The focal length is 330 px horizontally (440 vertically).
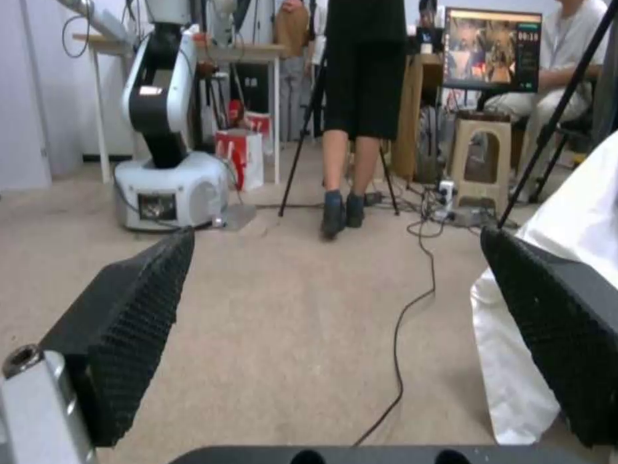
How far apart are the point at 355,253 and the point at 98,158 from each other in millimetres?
2230

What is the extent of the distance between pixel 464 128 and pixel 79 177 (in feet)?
8.572

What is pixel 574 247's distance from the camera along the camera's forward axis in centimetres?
61.9

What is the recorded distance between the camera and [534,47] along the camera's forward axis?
78.93 inches

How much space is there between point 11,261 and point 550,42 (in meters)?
3.323

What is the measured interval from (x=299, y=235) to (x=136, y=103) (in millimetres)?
857

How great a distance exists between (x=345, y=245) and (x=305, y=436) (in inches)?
35.57

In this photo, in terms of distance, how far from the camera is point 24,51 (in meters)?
1.868

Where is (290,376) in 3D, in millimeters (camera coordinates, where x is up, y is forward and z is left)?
(-290, 872, 47)

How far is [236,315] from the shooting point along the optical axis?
42.89 inches

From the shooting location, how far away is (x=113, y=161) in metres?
2.553

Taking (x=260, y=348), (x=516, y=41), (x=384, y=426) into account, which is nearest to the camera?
(x=384, y=426)

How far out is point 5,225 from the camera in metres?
1.590

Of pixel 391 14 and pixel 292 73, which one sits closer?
pixel 391 14

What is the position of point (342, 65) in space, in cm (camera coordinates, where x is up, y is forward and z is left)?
(58.8, 153.1, -15.8)

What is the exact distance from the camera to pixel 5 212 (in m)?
1.738

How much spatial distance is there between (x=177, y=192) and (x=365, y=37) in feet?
3.393

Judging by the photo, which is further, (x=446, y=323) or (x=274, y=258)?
(x=274, y=258)

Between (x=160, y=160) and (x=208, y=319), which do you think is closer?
(x=208, y=319)

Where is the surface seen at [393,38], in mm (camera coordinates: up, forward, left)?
(662, 1483, -388)

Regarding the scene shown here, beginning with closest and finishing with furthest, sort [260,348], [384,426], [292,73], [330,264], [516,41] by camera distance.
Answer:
[384,426] → [260,348] → [330,264] → [516,41] → [292,73]

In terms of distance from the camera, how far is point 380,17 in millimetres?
1449

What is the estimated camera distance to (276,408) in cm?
78.6
